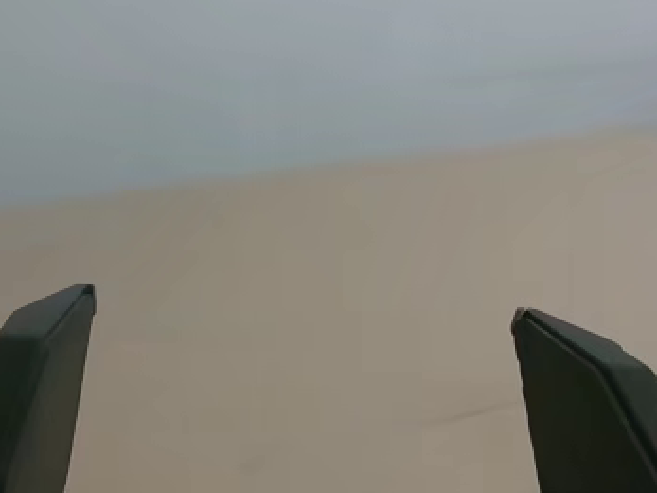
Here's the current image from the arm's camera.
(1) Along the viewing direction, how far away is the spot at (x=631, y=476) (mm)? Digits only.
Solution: 92
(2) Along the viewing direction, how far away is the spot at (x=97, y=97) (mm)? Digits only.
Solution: 923
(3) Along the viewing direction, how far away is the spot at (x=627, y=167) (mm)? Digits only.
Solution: 856
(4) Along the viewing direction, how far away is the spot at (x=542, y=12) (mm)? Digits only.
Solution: 1084
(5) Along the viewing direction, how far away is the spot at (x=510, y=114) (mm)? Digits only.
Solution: 1112
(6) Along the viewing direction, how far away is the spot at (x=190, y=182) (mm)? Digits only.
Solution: 988
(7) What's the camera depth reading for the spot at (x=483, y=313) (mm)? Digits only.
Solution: 544
